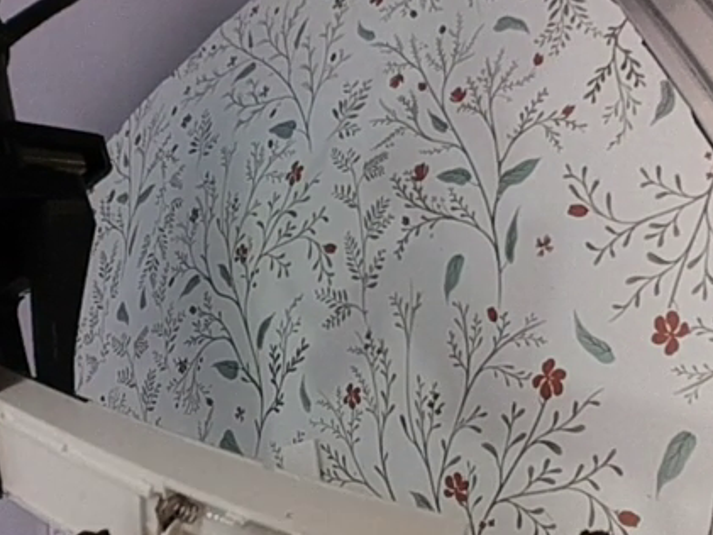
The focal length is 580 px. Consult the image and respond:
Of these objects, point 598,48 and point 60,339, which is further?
point 598,48

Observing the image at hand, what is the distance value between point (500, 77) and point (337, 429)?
0.237 meters

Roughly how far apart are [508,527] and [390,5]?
37.3cm

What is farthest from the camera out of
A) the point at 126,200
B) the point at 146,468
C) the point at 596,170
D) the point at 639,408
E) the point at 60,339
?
the point at 126,200

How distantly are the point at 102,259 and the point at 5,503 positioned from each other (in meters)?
0.316

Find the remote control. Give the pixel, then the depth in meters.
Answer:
[92, 464], 0.111 meters

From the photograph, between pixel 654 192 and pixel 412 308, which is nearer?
pixel 654 192

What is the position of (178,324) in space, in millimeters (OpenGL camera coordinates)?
(-151, -48, -475)

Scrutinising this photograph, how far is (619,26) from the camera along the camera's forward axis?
29.2 cm

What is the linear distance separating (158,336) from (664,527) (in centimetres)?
42.2

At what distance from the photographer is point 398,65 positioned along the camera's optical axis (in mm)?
396

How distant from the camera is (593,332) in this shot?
0.854 ft

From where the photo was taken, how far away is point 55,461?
0.116 m

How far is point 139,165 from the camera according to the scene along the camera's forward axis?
2.021 ft

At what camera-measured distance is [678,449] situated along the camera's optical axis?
219 millimetres

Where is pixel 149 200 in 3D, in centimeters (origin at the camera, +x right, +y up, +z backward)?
(-21.4, 7.0, -57.1)

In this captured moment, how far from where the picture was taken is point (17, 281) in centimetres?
15.8

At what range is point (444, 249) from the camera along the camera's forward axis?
0.329 metres
